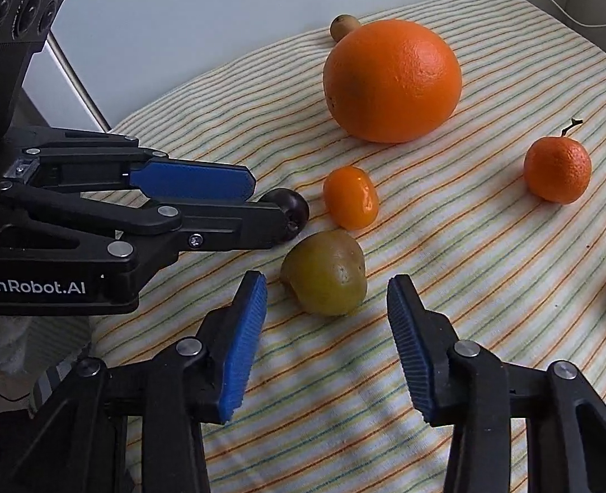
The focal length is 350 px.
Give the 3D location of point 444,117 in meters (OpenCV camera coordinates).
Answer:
(0.070, -0.062, 0.152)

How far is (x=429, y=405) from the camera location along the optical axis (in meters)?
0.07

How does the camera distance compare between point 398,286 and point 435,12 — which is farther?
point 435,12

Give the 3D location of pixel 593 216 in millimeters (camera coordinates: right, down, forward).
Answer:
(151, -9, 132)

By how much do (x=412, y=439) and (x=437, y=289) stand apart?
6.2 cm

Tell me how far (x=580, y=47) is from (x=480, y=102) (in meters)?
0.16

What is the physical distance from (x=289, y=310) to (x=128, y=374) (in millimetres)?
76

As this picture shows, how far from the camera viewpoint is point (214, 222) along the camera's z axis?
11.7cm

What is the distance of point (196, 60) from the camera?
239mm

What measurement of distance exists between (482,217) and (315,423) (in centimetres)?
11.5

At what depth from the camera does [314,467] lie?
0.11 metres

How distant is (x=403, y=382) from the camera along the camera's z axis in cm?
11.8

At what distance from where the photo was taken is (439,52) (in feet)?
0.43

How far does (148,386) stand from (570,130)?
24.2 centimetres

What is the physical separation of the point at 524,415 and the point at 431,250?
88mm

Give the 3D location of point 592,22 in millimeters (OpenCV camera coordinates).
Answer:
(397, -287, 265)

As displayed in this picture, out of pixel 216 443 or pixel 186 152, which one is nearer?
pixel 216 443

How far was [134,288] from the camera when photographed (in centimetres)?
8.1

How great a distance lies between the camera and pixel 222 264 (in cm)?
15.3

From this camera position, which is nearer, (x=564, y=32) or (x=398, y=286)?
(x=398, y=286)

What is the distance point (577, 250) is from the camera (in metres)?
0.13

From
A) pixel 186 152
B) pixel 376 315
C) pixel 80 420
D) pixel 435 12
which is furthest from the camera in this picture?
pixel 435 12

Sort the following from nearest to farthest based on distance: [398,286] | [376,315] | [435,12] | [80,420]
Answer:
1. [80,420]
2. [398,286]
3. [376,315]
4. [435,12]
